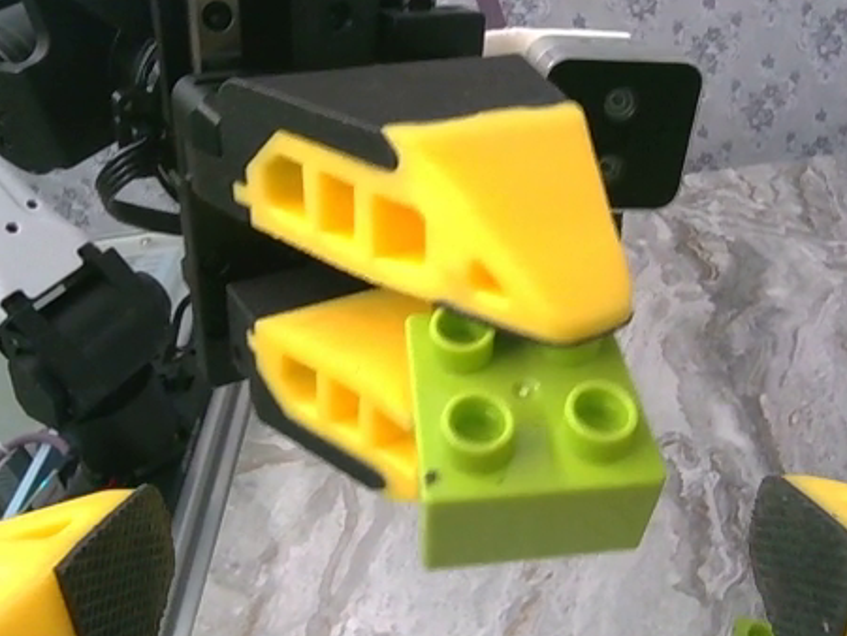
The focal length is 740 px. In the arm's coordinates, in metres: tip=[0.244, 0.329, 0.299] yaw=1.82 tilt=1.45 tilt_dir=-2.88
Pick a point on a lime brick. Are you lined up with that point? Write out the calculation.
Lime brick: at (546, 469)
Where the gripper would land, going straight down: (458, 517)
Gap right in the image ≈ 0.011 m
Gap up in the image ≈ 0.003 m
Image right, in the arm's axes = (cos(yaw), sin(yaw)) = (cos(1.82), sin(1.82)) = (-0.247, 0.969)
Image up, in the arm's axes = (-sin(yaw), cos(yaw)) = (-0.969, -0.247)
Move = gap right × image right + gap up × image up = 0.011 × (-0.247, 0.969) + 0.003 × (-0.969, -0.247) = (-0.006, 0.010) m
New position = tip + move = (0.244, 0.329) + (-0.006, 0.010) = (0.238, 0.339) m
Length of the move = √((-0.006)² + 0.010²) = 0.012 m
Lined up (within 0.02 m)? 0.012 < 0.02, so yes
